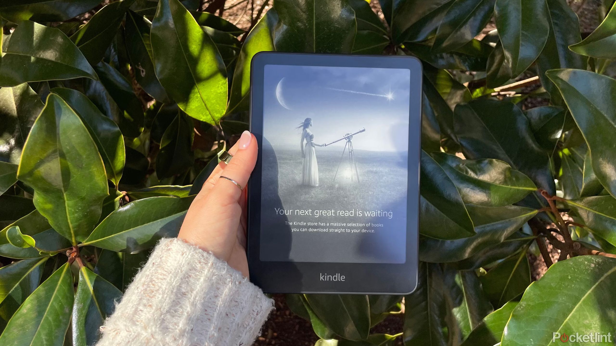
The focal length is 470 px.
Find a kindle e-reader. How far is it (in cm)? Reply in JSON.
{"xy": [334, 172], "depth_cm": 38.3}
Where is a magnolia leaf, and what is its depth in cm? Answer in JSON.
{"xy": [140, 225], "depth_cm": 34.1}
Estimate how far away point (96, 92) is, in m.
0.436
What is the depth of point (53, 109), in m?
0.300
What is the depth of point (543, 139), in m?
0.413
